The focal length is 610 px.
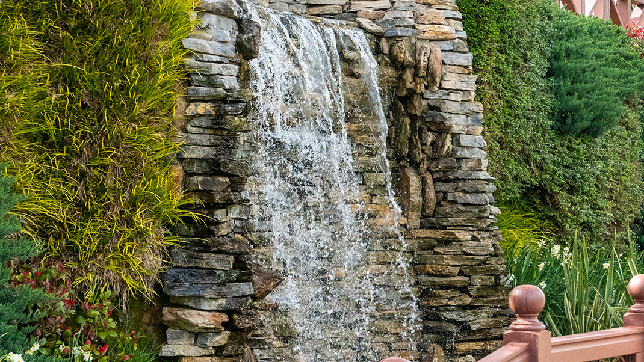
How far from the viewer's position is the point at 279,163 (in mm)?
4648

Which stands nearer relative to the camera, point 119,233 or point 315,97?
point 119,233

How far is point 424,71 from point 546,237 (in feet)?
10.2

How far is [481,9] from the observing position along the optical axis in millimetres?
6766

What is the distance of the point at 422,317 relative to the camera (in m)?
4.94

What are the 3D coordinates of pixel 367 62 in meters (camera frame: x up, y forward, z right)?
(0.99, 5.03, 0.38)

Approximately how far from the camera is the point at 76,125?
3326 millimetres

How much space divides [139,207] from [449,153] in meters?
2.69

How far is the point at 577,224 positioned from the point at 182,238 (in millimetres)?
5615

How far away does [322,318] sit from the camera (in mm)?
4566

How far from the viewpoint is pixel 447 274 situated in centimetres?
490

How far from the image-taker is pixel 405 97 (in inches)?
201

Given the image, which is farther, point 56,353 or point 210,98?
point 210,98

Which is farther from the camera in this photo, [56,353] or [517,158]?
[517,158]

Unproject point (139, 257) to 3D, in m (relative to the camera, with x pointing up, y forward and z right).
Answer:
(-0.43, 3.42, -1.03)

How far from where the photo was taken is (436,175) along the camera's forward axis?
5.08 meters

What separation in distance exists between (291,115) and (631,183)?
18.6 ft

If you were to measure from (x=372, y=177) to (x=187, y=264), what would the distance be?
2.00m

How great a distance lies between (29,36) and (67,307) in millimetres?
1447

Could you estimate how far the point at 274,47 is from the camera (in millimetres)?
4652

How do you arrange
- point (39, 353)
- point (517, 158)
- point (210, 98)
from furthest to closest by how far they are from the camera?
1. point (517, 158)
2. point (210, 98)
3. point (39, 353)

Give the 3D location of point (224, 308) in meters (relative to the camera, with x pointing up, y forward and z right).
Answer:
(-0.73, 3.46, -0.56)

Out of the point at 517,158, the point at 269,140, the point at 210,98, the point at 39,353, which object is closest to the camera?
the point at 39,353
